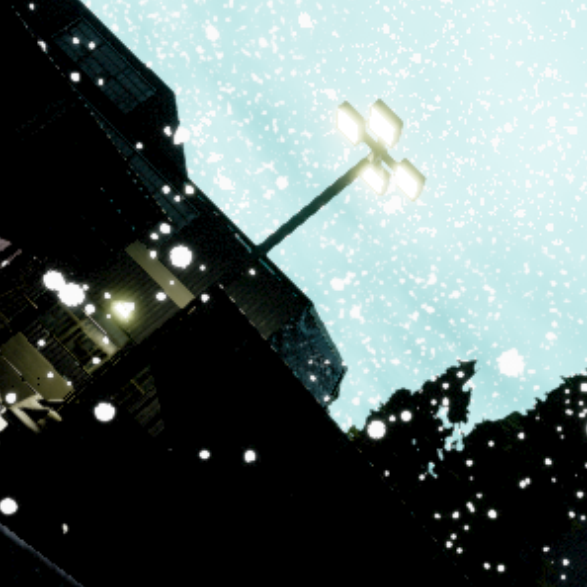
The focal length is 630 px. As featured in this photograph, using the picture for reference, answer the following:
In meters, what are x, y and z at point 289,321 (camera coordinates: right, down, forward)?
(-0.03, 0.88, 17.89)

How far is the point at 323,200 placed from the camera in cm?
1381

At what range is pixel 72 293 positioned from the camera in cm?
254

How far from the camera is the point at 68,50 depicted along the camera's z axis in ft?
82.6

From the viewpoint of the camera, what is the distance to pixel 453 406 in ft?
60.0

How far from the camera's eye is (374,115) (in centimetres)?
1348

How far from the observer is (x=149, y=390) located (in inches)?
672

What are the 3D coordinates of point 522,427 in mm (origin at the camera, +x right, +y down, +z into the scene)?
(9189, 5341, 23880)

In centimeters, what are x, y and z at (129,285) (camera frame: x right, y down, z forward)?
(-435, -4, 1820)

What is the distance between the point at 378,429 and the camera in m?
6.39

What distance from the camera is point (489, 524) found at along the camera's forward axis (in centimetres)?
2123

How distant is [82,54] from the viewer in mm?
25099
